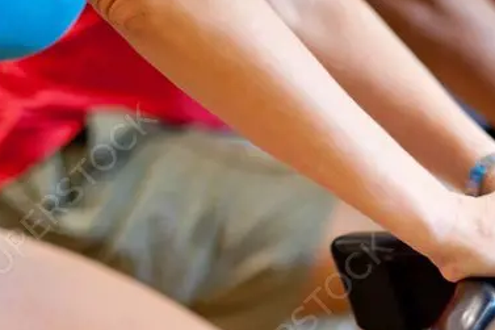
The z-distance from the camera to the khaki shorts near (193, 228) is 7.1 ft.
